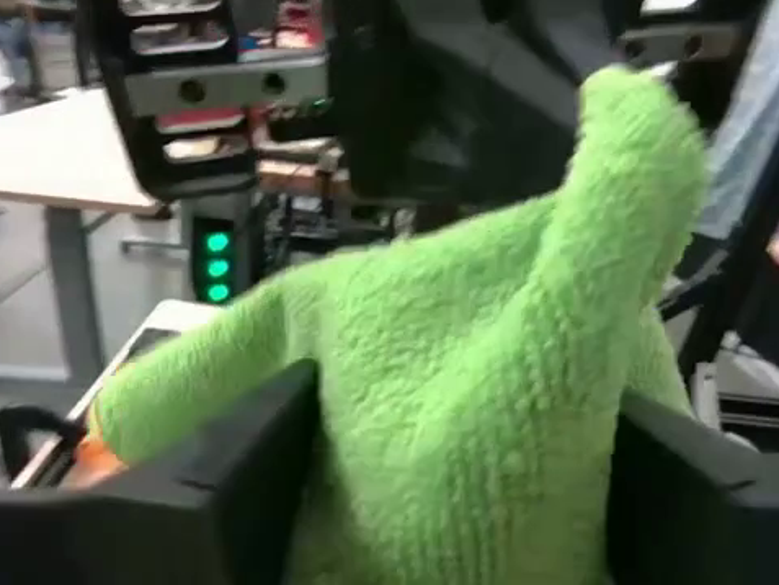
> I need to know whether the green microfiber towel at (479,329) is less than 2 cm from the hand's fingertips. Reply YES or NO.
NO.
